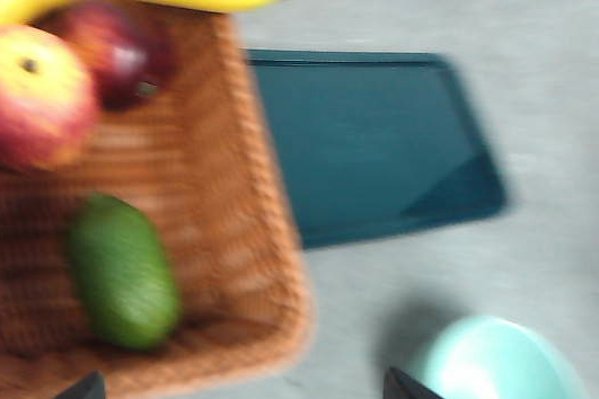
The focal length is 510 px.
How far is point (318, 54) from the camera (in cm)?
43.0
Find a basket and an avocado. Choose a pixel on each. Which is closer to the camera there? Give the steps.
Basket: at (261, 206), depth ≈ 29.8 cm
Avocado: at (122, 272), depth ≈ 25.5 cm
Depths: 25.5 < 29.8
Closer to the camera: avocado
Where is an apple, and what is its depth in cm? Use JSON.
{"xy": [25, 95], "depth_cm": 24.8}
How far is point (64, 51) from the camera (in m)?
0.27
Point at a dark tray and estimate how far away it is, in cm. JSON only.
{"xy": [368, 139], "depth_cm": 42.0}
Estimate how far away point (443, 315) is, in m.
0.39
